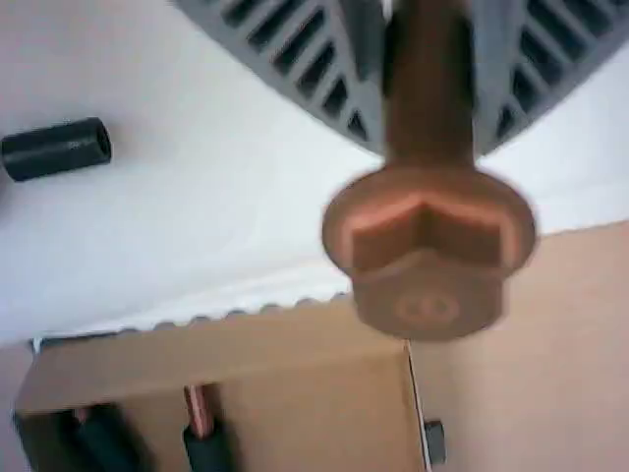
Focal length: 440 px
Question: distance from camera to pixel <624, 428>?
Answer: 28.2 centimeters

